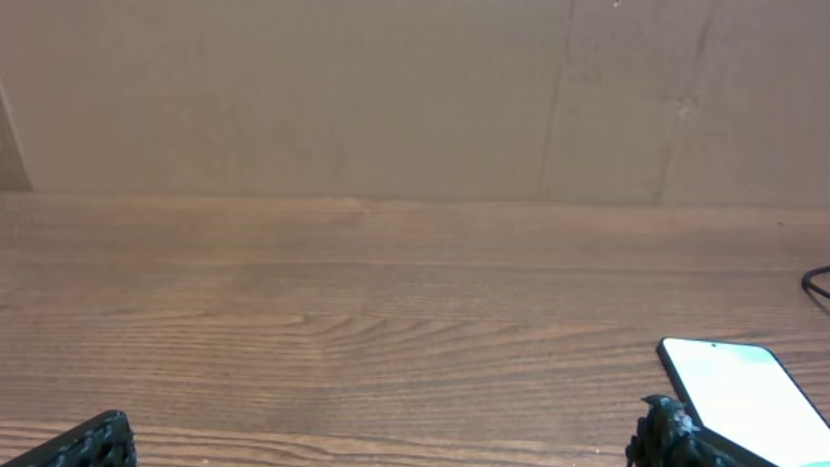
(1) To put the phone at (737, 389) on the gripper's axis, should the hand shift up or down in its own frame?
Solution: You'd move down.
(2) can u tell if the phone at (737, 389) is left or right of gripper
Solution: Going by the photo, right.
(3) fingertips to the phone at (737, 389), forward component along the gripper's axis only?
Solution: That'd be 179 mm.
